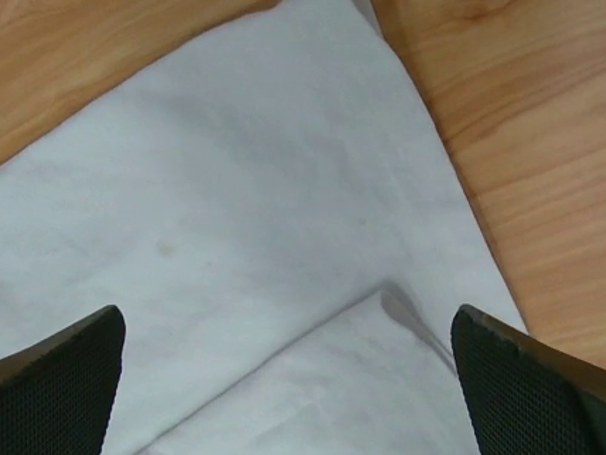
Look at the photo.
Prompt: From this vantage point, how far off is the point at column 558, row 173?
Response: 21.5 centimeters

Prompt: From this vantage point, how far off is the point at column 122, row 131?
Response: 25.6 centimeters

Prompt: From this vantage point, how far off is the point at column 483, row 376?
Response: 12.6 centimeters

Prompt: From this vantage point, how far off is the point at column 58, row 363?
Response: 10.6 centimeters

Prompt: From this vantage point, how far off is the point at column 527, row 230?
Response: 22.7 centimeters

Prompt: From this vantage point, how far off is the point at column 153, row 187?
Response: 26.5 centimeters

